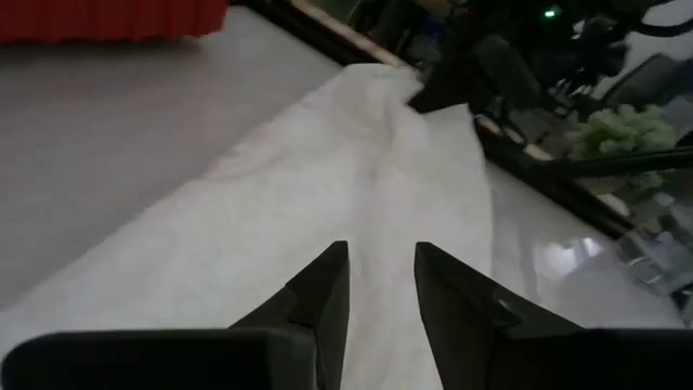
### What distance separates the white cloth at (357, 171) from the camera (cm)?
approx. 33 cm

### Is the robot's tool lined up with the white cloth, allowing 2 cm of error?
no

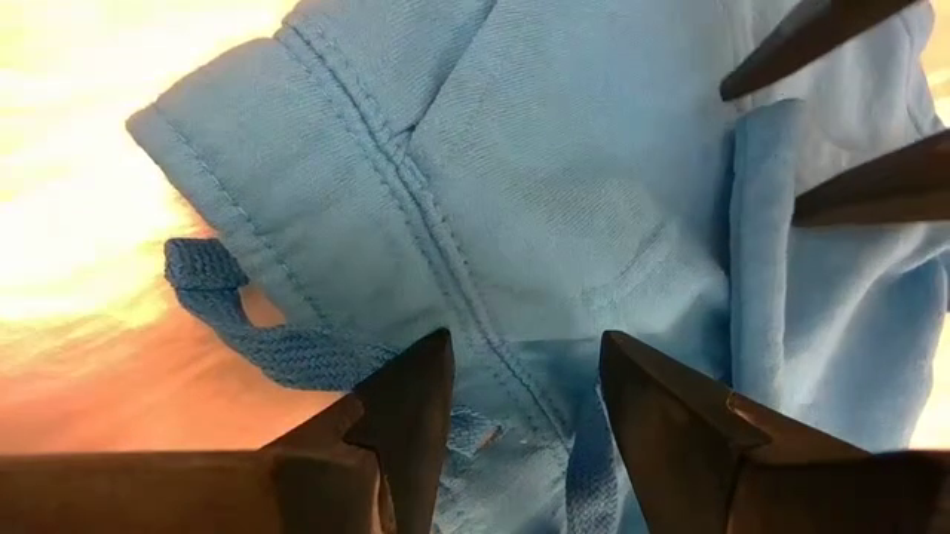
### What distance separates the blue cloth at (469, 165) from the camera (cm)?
approx. 10 cm

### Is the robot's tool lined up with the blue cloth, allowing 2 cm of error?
no

